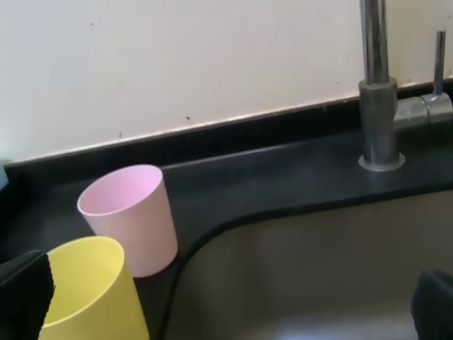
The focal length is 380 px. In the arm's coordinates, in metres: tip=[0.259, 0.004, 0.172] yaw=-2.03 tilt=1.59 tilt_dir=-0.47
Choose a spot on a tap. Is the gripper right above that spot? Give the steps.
Tap: pixel (378, 66)
Where the gripper would land: below the image
Gap right in the image ≈ 0.126 m
Gap up in the image ≈ 0.289 m
Image right, in the arm's axes = (cos(yaw), sin(yaw)) = (cos(-2.03), sin(-2.03)) = (-0.443, -0.896)
Image up, in the arm's axes = (-sin(yaw), cos(yaw)) = (0.896, -0.443)
Move = gap right × image right + gap up × image up = 0.126 × (-0.443, -0.896) + 0.289 × (0.896, -0.443) = (0.203, -0.241) m
Goal = tip + move = (0.259, 0.004) + (0.203, -0.241) = (0.462, -0.237) m
Distance to move = √(0.203² + (-0.241)²) = 0.315 m
Lined up (within 0.02 m)? 0.315 ≥ 0.02, so no
